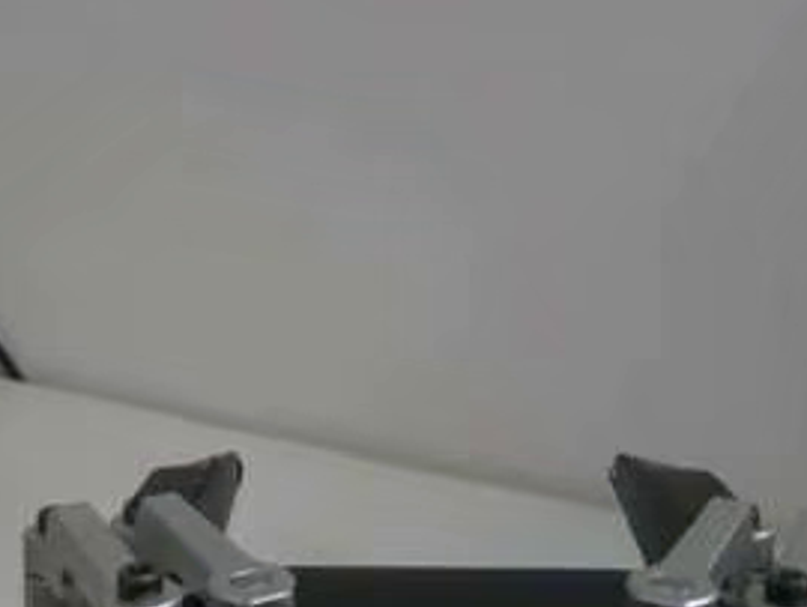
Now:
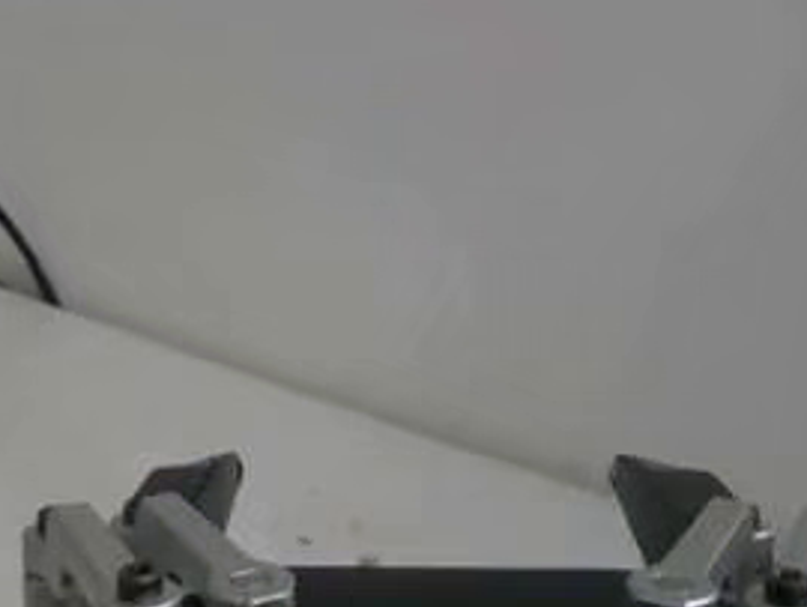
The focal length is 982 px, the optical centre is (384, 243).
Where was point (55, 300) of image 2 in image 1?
[18, 376]
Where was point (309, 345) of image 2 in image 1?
[262, 388]
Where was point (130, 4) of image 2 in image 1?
[57, 92]
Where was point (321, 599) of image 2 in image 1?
on the gripper
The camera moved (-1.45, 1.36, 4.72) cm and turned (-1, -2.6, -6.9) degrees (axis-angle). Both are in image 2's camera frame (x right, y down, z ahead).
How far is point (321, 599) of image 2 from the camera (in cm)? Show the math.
Match in image 1: it moves with the camera, so can't triangulate
Depth by eye ≈ 15.9 cm
